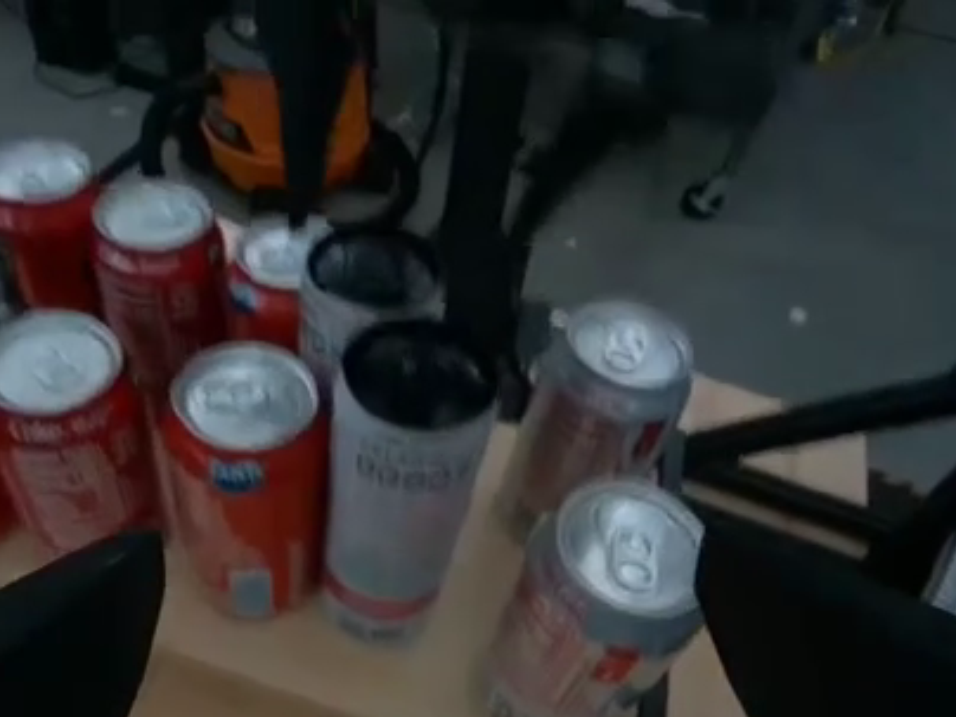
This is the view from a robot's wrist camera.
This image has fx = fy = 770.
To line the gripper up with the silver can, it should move 6.2 cm to the right and 8.6 cm down.
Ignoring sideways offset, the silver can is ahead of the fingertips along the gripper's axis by 12.4 cm.
